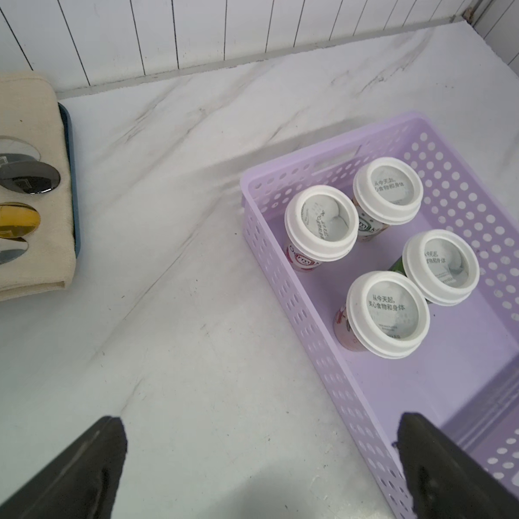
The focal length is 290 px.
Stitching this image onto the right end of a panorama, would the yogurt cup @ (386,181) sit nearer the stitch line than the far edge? no
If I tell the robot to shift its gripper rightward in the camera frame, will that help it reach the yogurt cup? yes
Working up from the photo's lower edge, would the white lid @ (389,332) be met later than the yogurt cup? no
